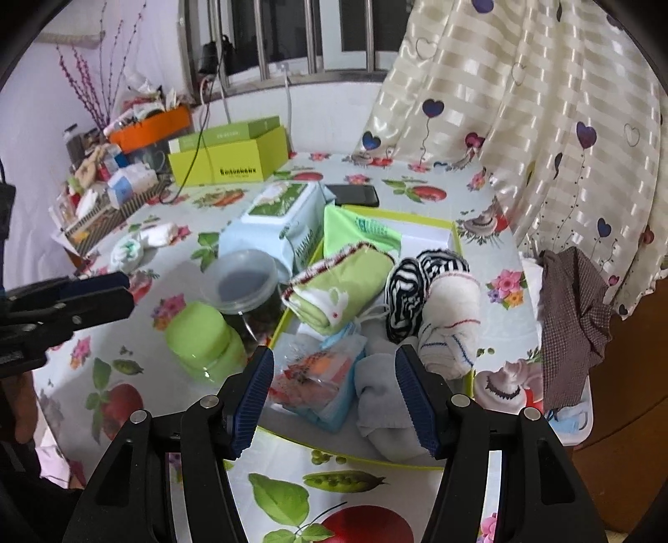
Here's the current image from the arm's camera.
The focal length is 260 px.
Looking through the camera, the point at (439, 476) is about 14cm away.
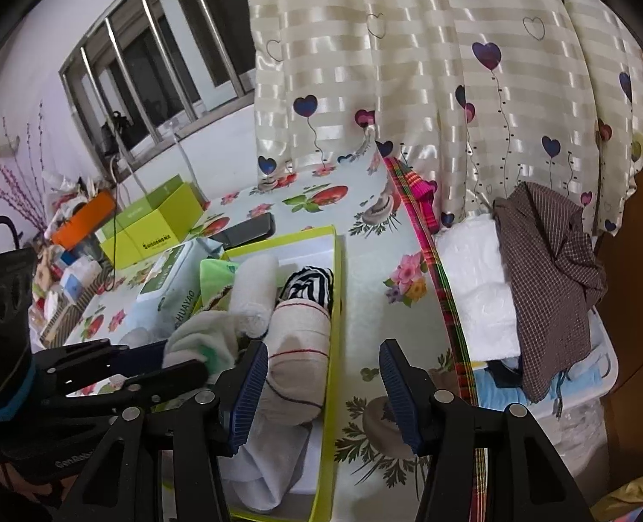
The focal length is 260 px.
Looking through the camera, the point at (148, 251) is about 52cm away.
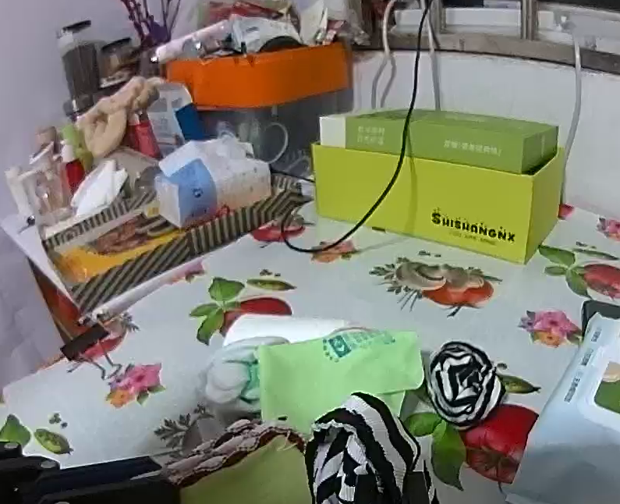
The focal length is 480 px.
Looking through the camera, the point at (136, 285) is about 53cm away.
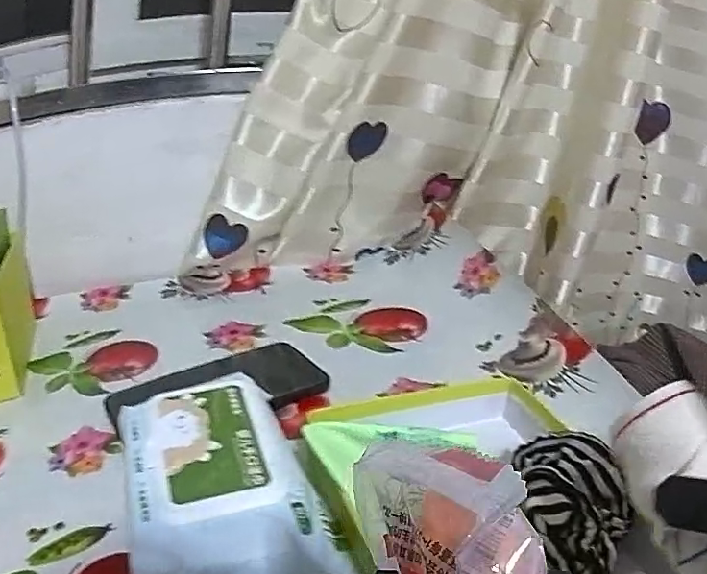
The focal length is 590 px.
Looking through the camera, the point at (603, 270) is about 77cm away.
